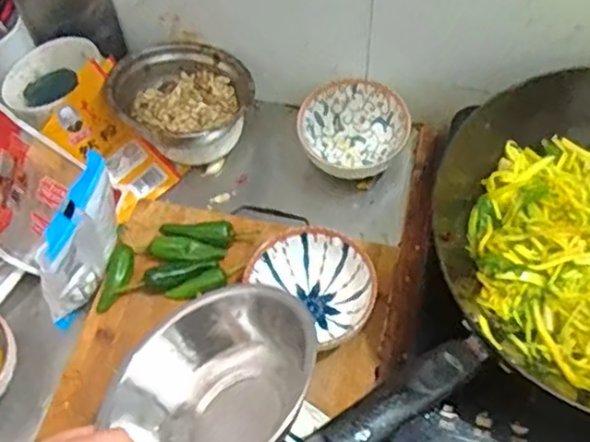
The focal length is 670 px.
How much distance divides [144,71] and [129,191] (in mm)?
132

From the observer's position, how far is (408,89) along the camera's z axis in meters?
0.724

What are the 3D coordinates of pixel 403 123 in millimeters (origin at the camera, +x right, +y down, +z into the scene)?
(116, -104, 714)

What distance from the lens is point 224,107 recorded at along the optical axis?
732 mm

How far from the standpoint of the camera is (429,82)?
0.708 meters

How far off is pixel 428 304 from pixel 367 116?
9.99 inches

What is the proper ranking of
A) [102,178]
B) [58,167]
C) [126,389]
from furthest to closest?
1. [58,167]
2. [102,178]
3. [126,389]

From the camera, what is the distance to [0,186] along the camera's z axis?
623mm

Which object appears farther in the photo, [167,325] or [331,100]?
[331,100]

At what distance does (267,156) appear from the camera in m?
0.800

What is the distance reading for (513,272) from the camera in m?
0.546

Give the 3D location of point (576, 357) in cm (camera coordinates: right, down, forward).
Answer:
(22.7, 11.0, 53.0)

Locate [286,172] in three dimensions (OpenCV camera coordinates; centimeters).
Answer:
(-1.0, -5.7, 78.5)

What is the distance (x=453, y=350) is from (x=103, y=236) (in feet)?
1.140

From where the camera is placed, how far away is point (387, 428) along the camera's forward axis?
16.74 inches

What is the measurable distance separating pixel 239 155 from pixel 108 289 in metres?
0.239

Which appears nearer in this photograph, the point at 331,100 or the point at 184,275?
the point at 184,275

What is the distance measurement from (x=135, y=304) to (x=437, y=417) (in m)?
0.301

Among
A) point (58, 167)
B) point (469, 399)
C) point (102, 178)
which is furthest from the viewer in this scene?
point (58, 167)

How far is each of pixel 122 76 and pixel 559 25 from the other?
0.439 m

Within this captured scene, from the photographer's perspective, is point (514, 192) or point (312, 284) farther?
point (312, 284)

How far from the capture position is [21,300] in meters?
0.692

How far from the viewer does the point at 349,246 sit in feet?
2.037
